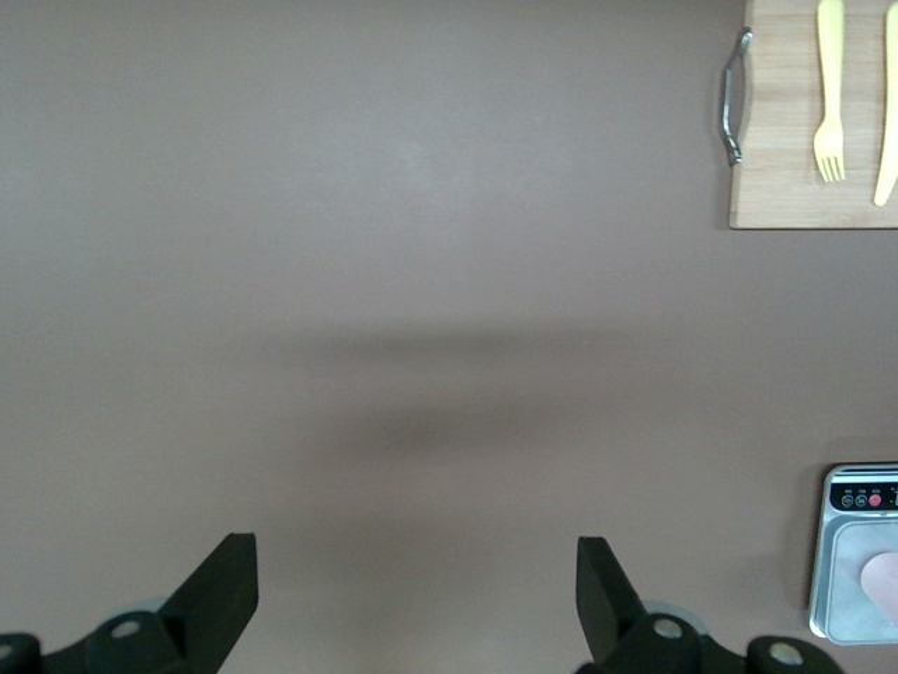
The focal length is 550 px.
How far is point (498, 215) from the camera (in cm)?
52.8
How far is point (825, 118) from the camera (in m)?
0.500
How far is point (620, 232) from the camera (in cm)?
53.2
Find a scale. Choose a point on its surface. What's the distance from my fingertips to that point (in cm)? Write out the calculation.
Where the fingertips would meet: at (419, 548), depth ≈ 16.4 cm
Scale: at (853, 541), depth ≈ 56.4 cm
Ahead = object depth - fingertip depth = 56.4 - 16.4 = 40.0 cm
Right of the fingertips ≈ 42.9 cm
Down from the fingertips ≈ 14.5 cm
Total distance = sqrt(ahead^2 + right^2 + down^2) = sqrt(40.0^2 + 42.9^2 + 14.5^2) = 60.4 cm
